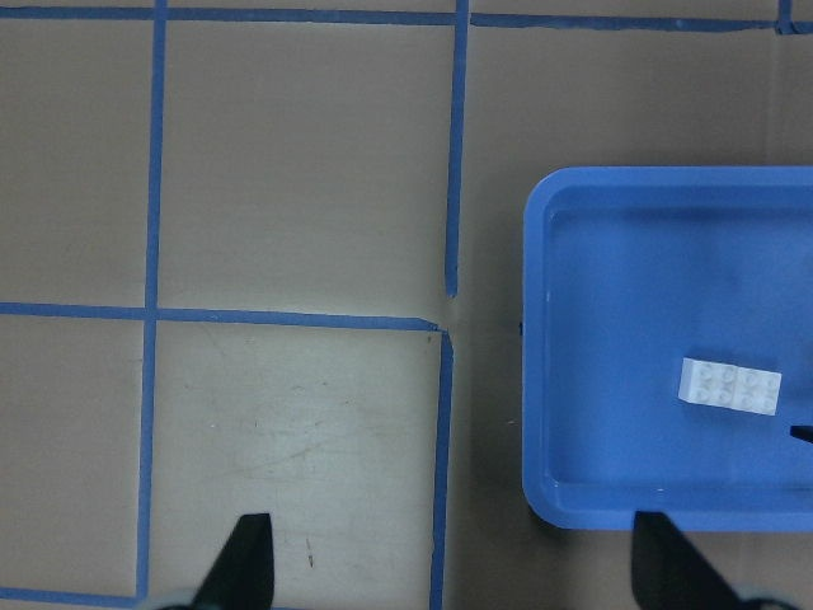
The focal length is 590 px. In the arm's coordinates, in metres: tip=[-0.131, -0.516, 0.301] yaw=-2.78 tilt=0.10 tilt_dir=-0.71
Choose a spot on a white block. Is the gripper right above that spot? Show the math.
White block: pixel (715, 384)
Where the gripper would land: (443, 370)
Error right in the picture ≈ 0.202 m
Error up in the picture ≈ -0.008 m
Picture right, in the arm's axes = (cos(yaw), sin(yaw)) = (cos(-2.78), sin(-2.78)) = (-0.935, -0.354)
Picture up, in the arm's axes = (-sin(yaw), cos(yaw)) = (0.354, -0.935)
Move = error right * picture right + error up * picture up = 0.202 * (-0.935, -0.354) + (-0.008) * (0.354, -0.935) = (-0.192, -0.064) m
New position = tip + move = (-0.131, -0.516) + (-0.192, -0.064) = (-0.323, -0.580) m
Length of the move = sqrt((-0.192)^2 + (-0.064)^2) = 0.202 m
Lined up (within 0.02 m)? 0.202 >= 0.02, so no
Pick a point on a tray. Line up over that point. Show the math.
Tray: pixel (656, 266)
Where the gripper would land: (443, 370)
Error right in the picture ≈ 0.166 m
Error up in the picture ≈ 0.082 m
Picture right, in the arm's axes = (cos(yaw), sin(yaw)) = (cos(-2.78), sin(-2.78)) = (-0.935, -0.354)
Picture up, in the arm's axes = (-sin(yaw), cos(yaw)) = (0.354, -0.935)
Move = error right * picture right + error up * picture up = 0.166 * (-0.935, -0.354) + 0.082 * (0.354, -0.935) = (-0.126, -0.135) m
New position = tip + move = (-0.131, -0.516) + (-0.126, -0.135) = (-0.257, -0.651) m
Length of the move = sqrt((-0.126)^2 + (-0.135)^2) = 0.185 m
Already lined up (within 0.02 m)? 0.185 >= 0.02, so no
